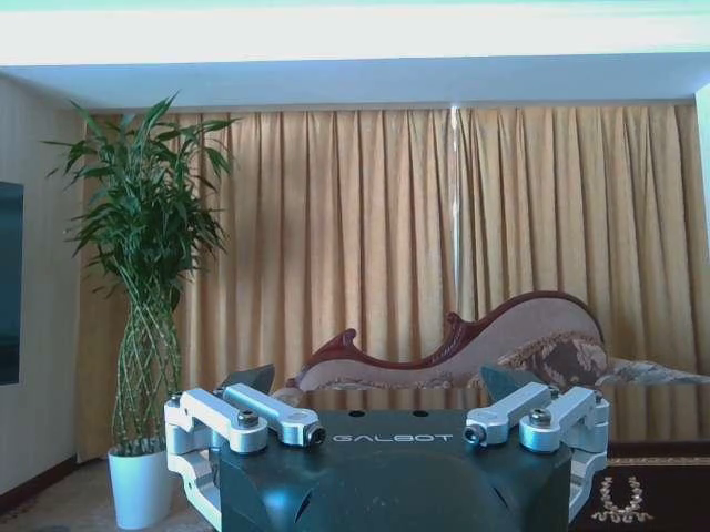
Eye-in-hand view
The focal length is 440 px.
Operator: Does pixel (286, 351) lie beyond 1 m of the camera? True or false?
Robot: true
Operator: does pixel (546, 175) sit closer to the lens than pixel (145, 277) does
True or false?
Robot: false
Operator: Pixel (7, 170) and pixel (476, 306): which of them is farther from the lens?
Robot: pixel (476, 306)
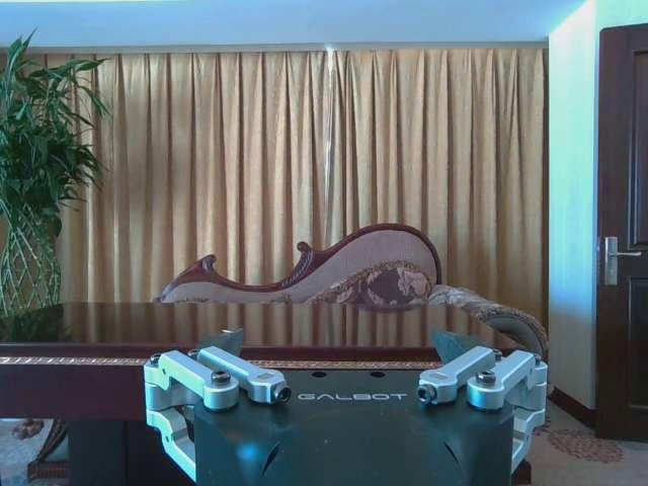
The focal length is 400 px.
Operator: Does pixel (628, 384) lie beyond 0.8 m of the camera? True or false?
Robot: true
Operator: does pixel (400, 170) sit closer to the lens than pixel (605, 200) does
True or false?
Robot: false
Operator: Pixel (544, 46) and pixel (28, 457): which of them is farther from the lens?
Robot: pixel (544, 46)
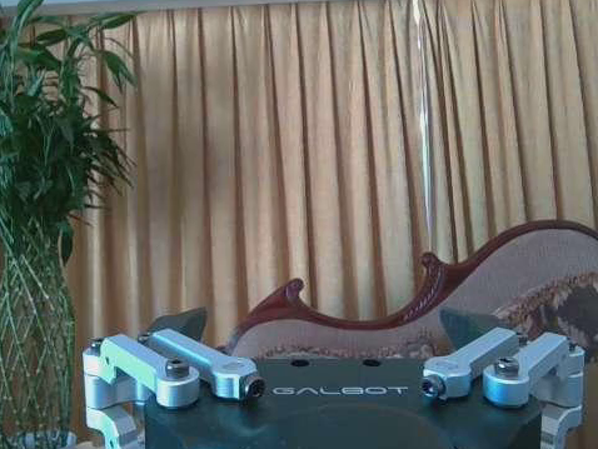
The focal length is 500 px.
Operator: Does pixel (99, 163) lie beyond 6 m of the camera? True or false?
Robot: false
